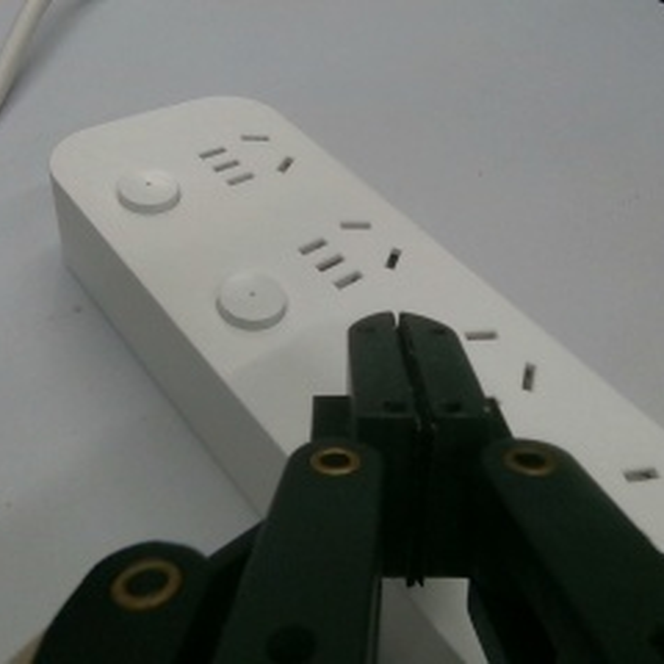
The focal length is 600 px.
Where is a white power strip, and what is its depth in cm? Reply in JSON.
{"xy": [239, 250], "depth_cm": 13.5}
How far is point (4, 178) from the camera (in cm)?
18.2
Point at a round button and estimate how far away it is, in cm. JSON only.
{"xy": [250, 300], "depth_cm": 12.4}
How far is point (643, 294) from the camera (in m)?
0.196
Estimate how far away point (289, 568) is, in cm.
5.5
